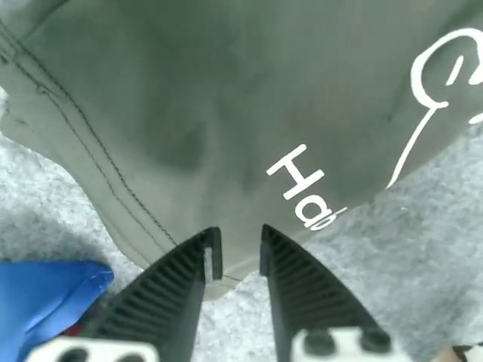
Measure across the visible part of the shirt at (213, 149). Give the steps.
True size ≈ 19.1 cm
Opposite edges: (32, 149), (441, 149)
Apparent size = 441 - 32 = 409 px
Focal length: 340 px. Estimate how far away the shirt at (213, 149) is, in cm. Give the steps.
Distance = focal length × true size / apparent size = 340 × 19.1 / 409 = 15.9 cm
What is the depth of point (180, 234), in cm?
17.9
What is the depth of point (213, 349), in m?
0.22
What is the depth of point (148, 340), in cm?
8.1
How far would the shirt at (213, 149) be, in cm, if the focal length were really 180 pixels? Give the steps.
Distance = focal length × true size / apparent size = 180 × 19.1 / 409 = 8.4 cm
